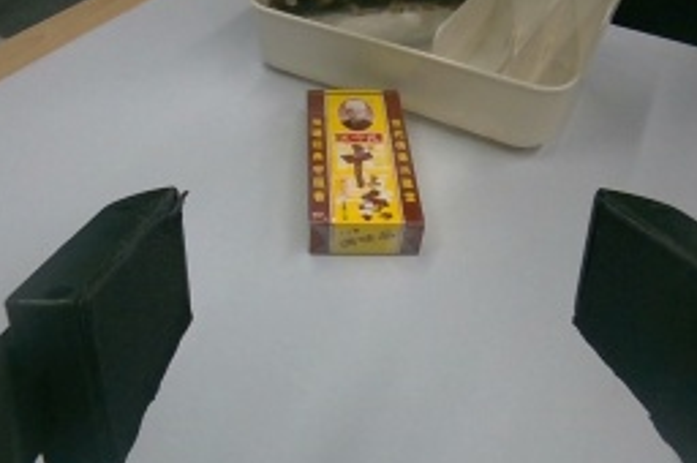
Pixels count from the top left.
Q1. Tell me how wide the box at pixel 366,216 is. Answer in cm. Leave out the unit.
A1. 5.8

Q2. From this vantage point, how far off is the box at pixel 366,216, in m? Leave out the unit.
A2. 0.300

